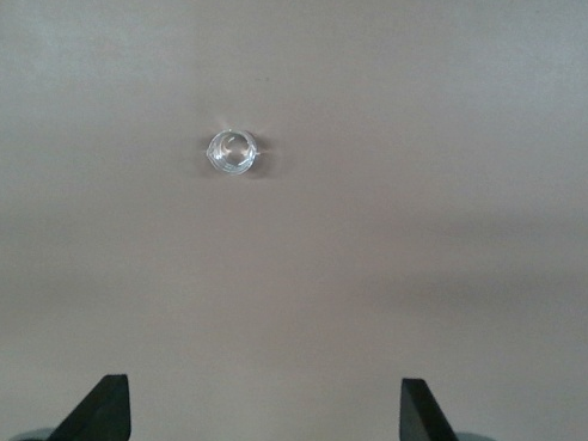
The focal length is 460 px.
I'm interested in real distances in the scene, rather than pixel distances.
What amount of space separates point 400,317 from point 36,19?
1.831 ft

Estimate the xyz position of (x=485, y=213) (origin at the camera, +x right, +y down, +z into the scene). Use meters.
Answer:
(0.237, -0.009, 0.567)

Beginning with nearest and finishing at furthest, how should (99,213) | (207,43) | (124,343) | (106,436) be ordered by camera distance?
(106,436) < (207,43) < (99,213) < (124,343)

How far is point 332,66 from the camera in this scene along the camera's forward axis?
0.527m

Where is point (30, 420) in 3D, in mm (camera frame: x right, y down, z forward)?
(-362, 274, 634)

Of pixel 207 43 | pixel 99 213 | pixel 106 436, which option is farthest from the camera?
pixel 99 213

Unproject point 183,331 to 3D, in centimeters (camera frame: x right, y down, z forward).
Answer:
(-14.4, 14.5, 60.4)

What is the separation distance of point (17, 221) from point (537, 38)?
65.4 centimetres

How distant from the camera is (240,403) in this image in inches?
24.74

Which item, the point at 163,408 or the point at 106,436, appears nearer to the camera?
the point at 106,436

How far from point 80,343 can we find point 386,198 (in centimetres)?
43.8

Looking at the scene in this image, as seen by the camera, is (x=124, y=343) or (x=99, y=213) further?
(x=124, y=343)

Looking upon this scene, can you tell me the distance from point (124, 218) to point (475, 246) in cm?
43.6

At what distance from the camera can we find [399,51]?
1.717ft

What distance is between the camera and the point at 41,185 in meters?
0.559

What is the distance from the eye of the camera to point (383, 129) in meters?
0.544

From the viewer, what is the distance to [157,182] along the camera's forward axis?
21.99 inches

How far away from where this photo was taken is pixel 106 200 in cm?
56.3

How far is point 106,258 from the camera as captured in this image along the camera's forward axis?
581 millimetres

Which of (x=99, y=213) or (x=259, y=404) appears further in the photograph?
(x=259, y=404)

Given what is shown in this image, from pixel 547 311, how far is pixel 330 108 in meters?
0.386

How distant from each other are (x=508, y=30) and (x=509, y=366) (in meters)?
0.426

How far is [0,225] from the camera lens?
0.571 metres
